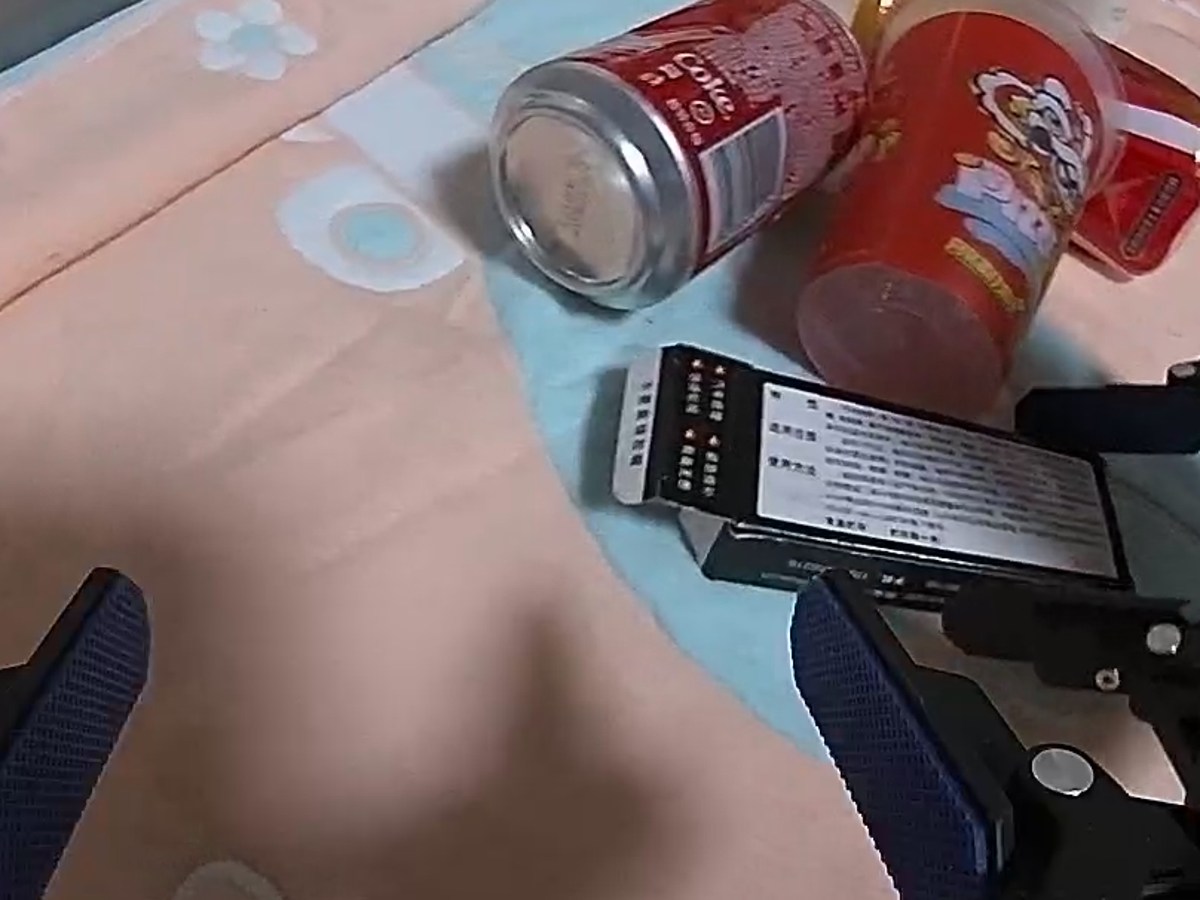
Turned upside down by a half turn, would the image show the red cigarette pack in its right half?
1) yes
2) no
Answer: 2
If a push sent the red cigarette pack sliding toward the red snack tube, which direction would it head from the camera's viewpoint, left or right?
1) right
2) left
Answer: 2
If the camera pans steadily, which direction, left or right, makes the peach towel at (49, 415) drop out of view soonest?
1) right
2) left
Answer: 1
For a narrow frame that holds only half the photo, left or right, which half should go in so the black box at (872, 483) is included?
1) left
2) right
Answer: 2
